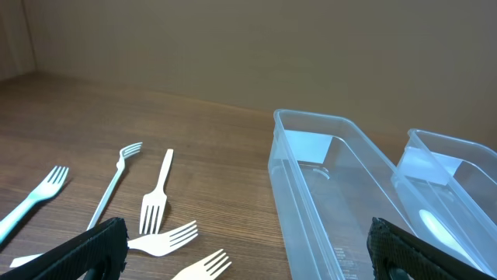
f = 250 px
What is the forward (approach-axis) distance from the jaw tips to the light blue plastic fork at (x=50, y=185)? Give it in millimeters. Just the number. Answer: 182
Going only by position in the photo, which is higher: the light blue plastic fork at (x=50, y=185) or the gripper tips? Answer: the light blue plastic fork at (x=50, y=185)
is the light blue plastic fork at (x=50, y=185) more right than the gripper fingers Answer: no
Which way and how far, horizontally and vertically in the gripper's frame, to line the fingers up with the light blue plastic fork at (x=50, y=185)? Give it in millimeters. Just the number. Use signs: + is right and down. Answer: (-246, 114)
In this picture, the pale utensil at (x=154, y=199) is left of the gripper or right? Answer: left
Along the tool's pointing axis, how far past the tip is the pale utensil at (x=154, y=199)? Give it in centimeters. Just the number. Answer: 18.0
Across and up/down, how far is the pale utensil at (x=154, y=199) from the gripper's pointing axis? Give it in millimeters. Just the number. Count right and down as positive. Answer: (-119, 133)
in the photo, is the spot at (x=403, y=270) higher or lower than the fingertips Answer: lower
